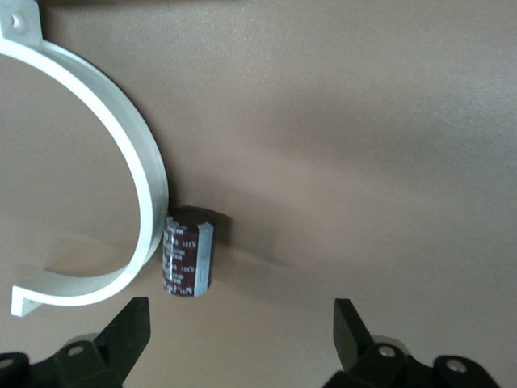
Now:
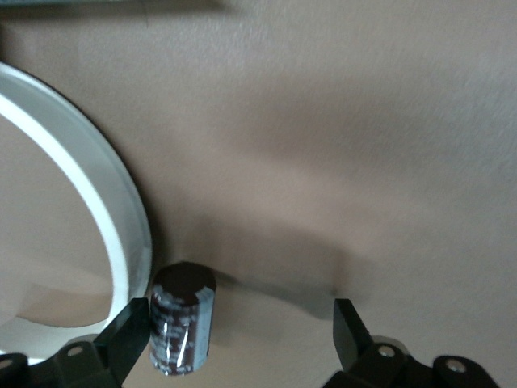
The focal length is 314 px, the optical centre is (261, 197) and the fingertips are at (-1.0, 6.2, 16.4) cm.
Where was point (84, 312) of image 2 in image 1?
[107, 262]
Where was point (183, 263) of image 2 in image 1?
[192, 207]
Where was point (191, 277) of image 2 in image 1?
[197, 215]
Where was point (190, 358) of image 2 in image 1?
[191, 281]
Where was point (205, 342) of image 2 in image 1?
[205, 272]
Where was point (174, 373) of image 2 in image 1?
[178, 293]
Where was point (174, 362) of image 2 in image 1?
[177, 283]
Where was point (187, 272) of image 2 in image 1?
[194, 211]
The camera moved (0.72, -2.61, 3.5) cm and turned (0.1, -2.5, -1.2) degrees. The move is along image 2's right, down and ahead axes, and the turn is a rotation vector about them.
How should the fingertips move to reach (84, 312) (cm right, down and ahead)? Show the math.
Match in image 1: (107, 262)
Lens distortion: small
Corrected for the turn = (107, 262) rotated by (-0.1, 2.5, 1.2) degrees = (122, 258)
Parallax in y = 258 − 312 = -54 px
Pixels from centre = 258 − 197 = 61 px
Depth = (focal length × move down − pixels from centre × move ahead) / parallax = (314 × (-2.61) − 61 × 3.5) / (-54) = (-819.54 − 213.5) / (-54) = -1033.04 / (-54) = 19.1 cm
Right of the camera ≈ -10.9 cm
Down from the camera ≈ 7.1 cm
Offset = (right, down, depth) − fingertips = (-10.9, 7.1, 19.1) − (-1.0, 6.2, 16.4) = (-9.9, 0.9, 2.7) cm
Between the fingers? no
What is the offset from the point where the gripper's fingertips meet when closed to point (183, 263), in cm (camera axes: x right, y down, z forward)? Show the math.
Match in image 1: (192, 207)
Lens distortion: small
Corrected for the turn = (192, 207) rotated by (-0.1, 2.5, 1.2) degrees = (206, 206)
Parallax in y = 206 − 263 = -57 px
Pixels from centre = 206 − 197 = 9 px
Depth = (focal length × move down − pixels from centre × move ahead) / parallax = (314 × (-2.61) − 9 × 3.5) / (-57) = (-819.54 − 31.5) / (-57) = -851.04 / (-57) = 14.9 cm
Right of the camera = (x − centre x) × depth / focal length = (183 − 261) × 14.9 / 314 = -3.7 cm
Down from the camera = (y − centre y) × depth / focal length = (263 − 197) × 14.9 / 314 = 3.1 cm
Offset = (right, down, depth) − fingertips = (-3.7, 3.1, 14.9) − (-1.0, 6.2, 16.4) = (-2.7, -3.1, -1.5) cm
Between the fingers? no
